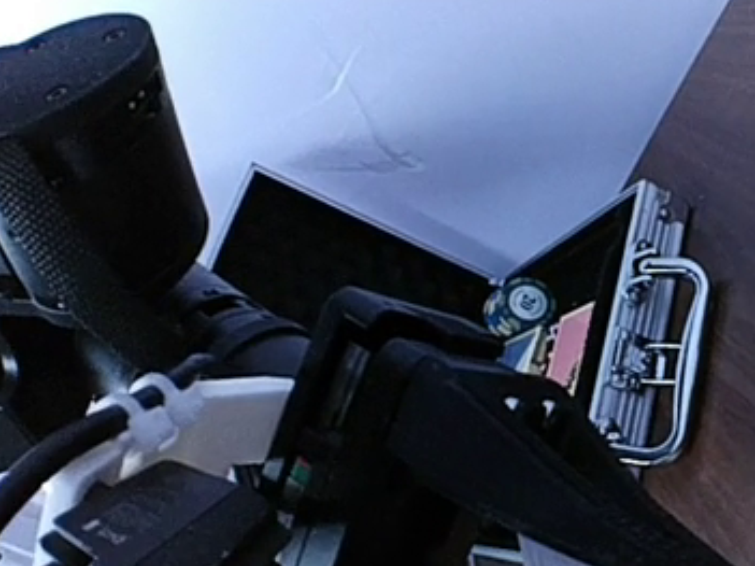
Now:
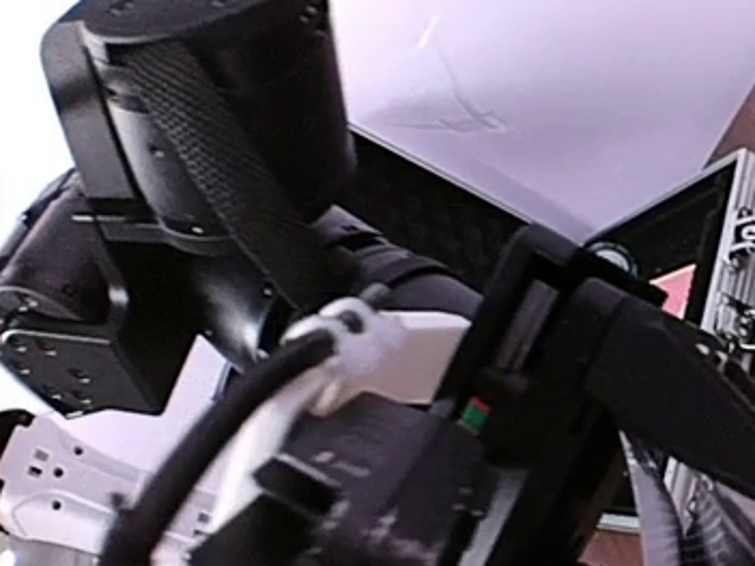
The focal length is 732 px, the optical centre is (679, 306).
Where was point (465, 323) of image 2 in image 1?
[290, 386]
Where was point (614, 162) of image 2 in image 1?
[532, 196]
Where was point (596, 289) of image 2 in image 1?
[398, 349]
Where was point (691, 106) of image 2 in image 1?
[607, 136]
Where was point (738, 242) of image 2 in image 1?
[636, 275]
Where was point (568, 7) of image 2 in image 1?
[479, 44]
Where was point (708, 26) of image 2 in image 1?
[620, 55]
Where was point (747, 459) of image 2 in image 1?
[540, 519]
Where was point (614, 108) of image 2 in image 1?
[529, 142]
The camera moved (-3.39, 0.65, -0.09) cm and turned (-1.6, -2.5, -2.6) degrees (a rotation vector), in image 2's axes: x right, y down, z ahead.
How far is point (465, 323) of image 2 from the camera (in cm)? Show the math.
Same point in image 1: (290, 386)
Lens distortion: too large to triangulate
Estimated depth ≈ 14.4 cm
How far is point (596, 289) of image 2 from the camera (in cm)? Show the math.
Same point in image 1: (398, 349)
Lens distortion: too large to triangulate
Estimated depth ≈ 13.7 cm
